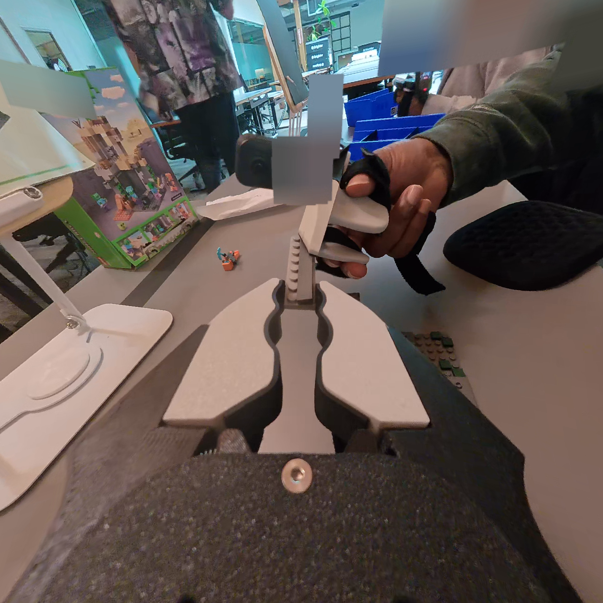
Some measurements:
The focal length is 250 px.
Checking: how far is the grey table at (524, 389) from my camera right now? Use a full sentence.
The camera is separated from the grey table at (524, 389) by 7.7 inches.
Is the camera closer to the point at (366, 424) than to the dark studded baseplate at (440, 354)? Write 1 for yes and 0 for no.
1
How far is the dark studded baseplate at (440, 354) away from the point at (366, 424)? Use a full sentence.
Taking depth into account, the dark studded baseplate at (440, 354) and the point at (366, 424) are 7.8 inches apart.
What's the z-distance of the point at (172, 310) from the camera? Use a full sentence.
The estimated depth of the point at (172, 310) from the camera is 13.8 inches.
the depth at the point at (135, 12)? Use a full sentence.
The point at (135, 12) lies at roughly 53.0 inches from the camera.
